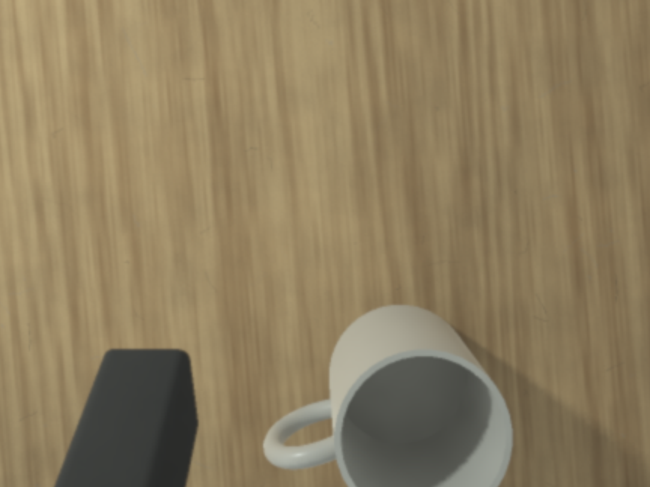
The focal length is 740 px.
To get my fingers lined up with the spot at <6, 114>, which way and how far do I move sideways?

Best guess: 20.3 cm to the left.

Is the mug beyond where the jaws end up after a 44 cm advance along their pointing direction?

No

How far in front of the end effector tip, along its axis, is the spot at <443, 32>?

34.0 cm forward.

Tell me whether the mug is above or below the gripper axis in the wrist view, and how far.

26.7 cm down.

gripper pushed 20 cm where it points... still short of the spot at <6, 114>?

Yes

